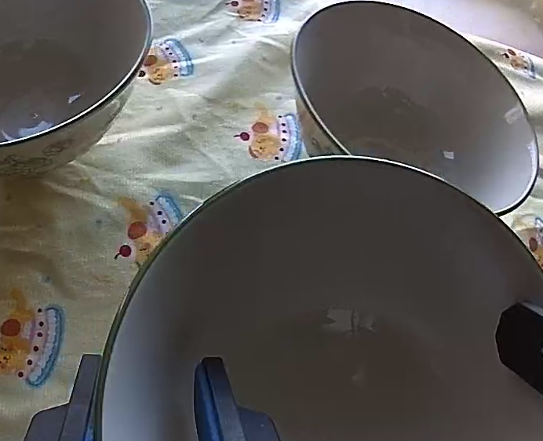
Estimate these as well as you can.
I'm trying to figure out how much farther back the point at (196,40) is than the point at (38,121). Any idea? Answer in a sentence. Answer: It's 7.8 cm deeper.
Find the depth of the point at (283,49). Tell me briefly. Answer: 28.6 cm or so.
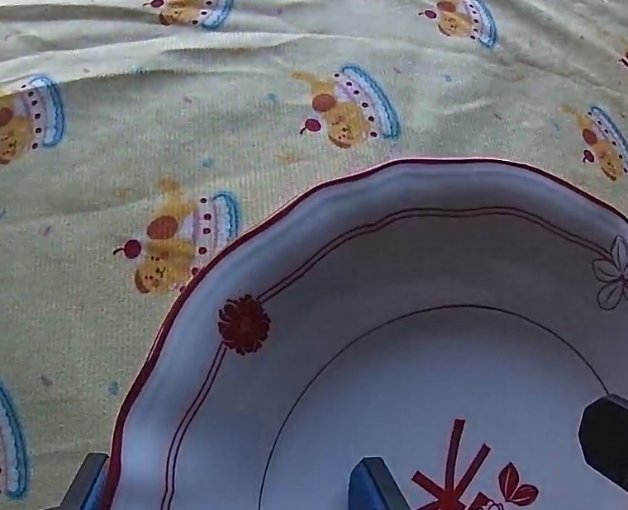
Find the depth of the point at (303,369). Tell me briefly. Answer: 12.1 cm or so.
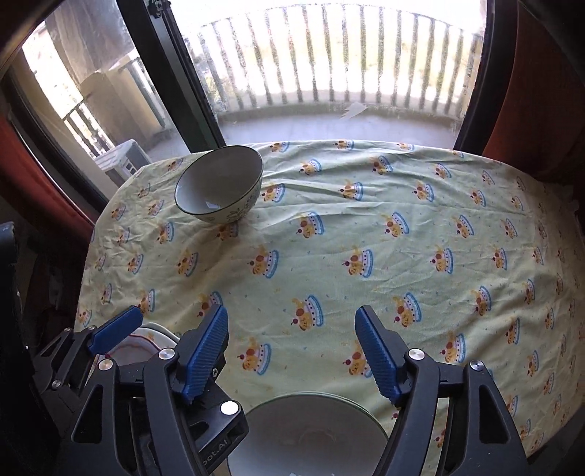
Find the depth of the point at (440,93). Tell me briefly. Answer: 36.5 cm or so.
